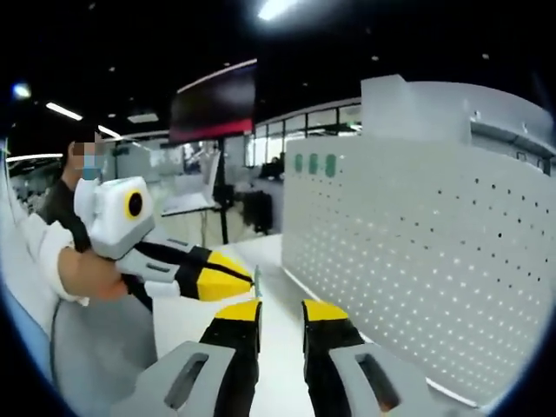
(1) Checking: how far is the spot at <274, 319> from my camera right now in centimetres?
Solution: approximately 35 centimetres
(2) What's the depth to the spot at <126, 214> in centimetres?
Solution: approximately 12 centimetres
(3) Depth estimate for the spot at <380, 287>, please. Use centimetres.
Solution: approximately 26 centimetres
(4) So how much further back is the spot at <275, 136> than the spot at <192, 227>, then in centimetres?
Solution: approximately 202 centimetres
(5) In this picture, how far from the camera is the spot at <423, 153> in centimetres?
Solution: approximately 18 centimetres
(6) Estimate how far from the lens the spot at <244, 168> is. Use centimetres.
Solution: approximately 506 centimetres
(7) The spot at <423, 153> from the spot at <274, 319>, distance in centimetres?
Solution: approximately 41 centimetres
